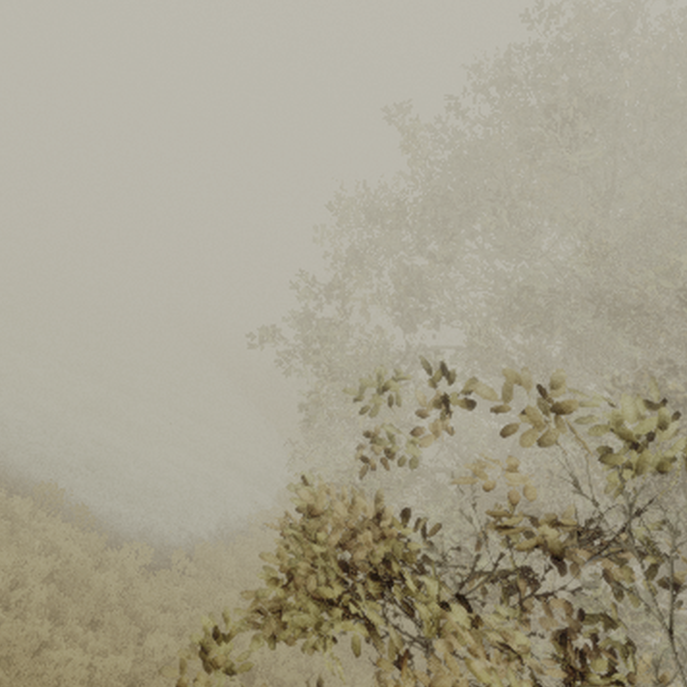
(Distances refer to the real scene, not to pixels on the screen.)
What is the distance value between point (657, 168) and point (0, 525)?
52.5 ft

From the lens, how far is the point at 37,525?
35.6ft

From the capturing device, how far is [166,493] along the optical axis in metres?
16.8

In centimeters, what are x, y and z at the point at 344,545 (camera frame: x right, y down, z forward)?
(-3, 107, 348)

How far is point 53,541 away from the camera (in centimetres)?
1054

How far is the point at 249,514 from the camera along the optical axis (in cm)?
1695

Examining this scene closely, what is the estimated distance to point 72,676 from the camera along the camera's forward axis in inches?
302

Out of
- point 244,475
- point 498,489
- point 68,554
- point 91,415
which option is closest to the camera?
point 68,554

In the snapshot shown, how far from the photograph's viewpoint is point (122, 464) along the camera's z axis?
1717 centimetres

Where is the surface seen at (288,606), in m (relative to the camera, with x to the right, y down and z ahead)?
(-0.34, 1.47, 3.64)

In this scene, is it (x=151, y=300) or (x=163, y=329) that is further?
(x=151, y=300)

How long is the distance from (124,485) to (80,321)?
24417 mm

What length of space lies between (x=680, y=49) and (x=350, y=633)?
1404 centimetres

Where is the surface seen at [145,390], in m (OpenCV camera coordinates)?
(-9.37, 2.20, 28.11)

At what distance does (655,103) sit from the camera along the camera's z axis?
523 inches

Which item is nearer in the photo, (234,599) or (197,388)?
(234,599)

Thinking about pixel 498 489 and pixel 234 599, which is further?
pixel 498 489

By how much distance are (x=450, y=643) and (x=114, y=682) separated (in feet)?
24.5

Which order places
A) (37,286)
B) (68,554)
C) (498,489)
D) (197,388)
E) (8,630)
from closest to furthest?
(8,630) < (68,554) < (498,489) < (197,388) < (37,286)
